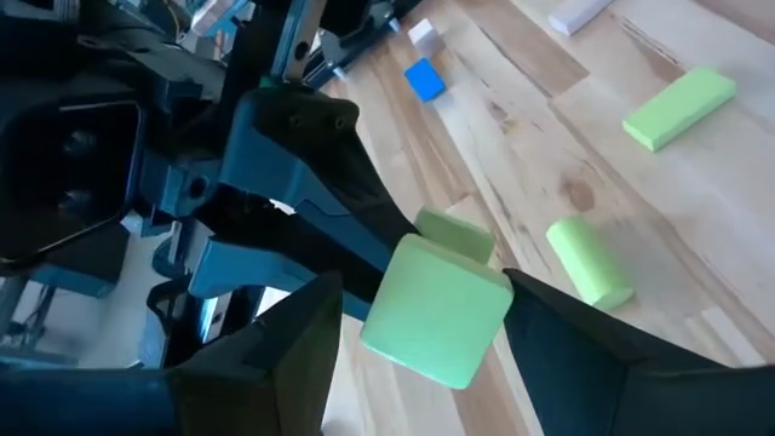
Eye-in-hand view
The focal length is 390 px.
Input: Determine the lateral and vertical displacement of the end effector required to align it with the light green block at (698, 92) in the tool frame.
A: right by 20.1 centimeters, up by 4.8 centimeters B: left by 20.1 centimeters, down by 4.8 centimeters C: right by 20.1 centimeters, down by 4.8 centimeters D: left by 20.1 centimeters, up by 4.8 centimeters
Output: A
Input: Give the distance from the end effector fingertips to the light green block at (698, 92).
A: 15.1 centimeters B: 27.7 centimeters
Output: B
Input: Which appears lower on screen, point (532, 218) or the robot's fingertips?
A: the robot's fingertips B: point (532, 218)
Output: A
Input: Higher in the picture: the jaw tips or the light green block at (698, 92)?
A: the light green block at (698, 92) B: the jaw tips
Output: A
